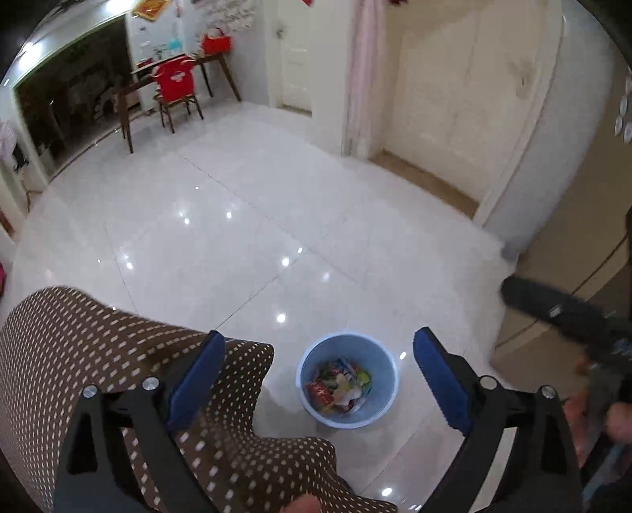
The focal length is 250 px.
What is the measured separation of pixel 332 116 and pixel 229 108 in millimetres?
1727

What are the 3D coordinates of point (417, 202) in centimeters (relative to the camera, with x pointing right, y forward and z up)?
(62.1, 139.9, 33.3)

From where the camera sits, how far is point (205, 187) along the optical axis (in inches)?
57.47

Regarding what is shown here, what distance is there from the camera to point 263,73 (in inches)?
82.90

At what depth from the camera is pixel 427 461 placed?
0.575 metres

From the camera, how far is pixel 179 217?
129.0 cm

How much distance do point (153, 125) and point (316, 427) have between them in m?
3.637

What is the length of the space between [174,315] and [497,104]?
205.1 cm

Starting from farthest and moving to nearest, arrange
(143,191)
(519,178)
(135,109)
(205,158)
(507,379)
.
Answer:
(135,109)
(205,158)
(143,191)
(519,178)
(507,379)

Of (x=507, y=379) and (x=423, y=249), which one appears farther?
(x=423, y=249)

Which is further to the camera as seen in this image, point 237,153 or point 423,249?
point 237,153

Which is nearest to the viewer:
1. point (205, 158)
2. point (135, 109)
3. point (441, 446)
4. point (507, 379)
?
point (441, 446)

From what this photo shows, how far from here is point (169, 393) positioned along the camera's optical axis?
6.4 centimetres

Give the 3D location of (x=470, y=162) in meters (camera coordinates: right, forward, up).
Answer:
(1.043, 1.341, 0.650)

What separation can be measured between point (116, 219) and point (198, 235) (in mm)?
820

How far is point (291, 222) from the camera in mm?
1256

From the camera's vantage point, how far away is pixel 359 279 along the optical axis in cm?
105.2

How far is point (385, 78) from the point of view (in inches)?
48.73

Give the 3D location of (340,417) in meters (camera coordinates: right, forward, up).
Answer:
(0.077, 0.669, -0.516)

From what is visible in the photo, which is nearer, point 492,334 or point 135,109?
point 492,334

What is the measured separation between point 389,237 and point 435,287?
0.344 meters

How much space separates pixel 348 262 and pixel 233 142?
151.3 centimetres

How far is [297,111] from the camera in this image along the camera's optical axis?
2322 mm
